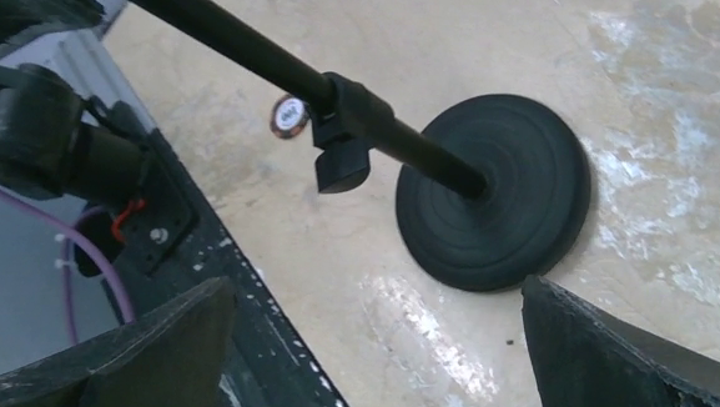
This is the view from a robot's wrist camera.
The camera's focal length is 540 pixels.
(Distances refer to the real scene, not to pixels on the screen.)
The spot at pixel <577, 55> to the spot at pixel <246, 255>, how far?
Answer: roughly 26.6 cm
Please estimate how far the spot at pixel <688, 119> lies from the spot at pixel <337, 381>.
Answer: roughly 24.7 cm
distance camera the spot at pixel <563, 265>
Answer: roughly 28.2 cm
Depth estimate for the spot at pixel <577, 55>, please.
Answer: roughly 31.3 cm
Say how far the spot at pixel <186, 250> is from the spot at pixel <563, 265>.
Answer: roughly 29.9 cm
